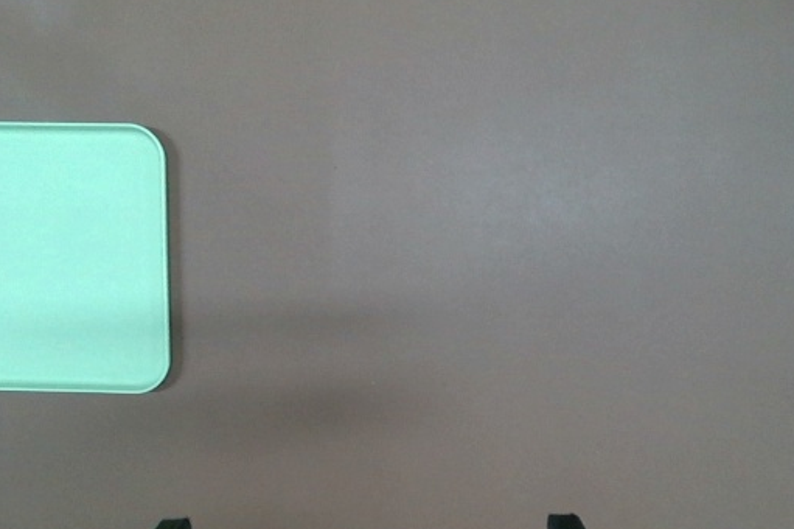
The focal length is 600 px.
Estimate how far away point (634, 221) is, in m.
0.580
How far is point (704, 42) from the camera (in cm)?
56.1
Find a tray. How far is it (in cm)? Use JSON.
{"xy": [39, 260], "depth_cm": 59.6}
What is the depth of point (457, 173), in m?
0.579
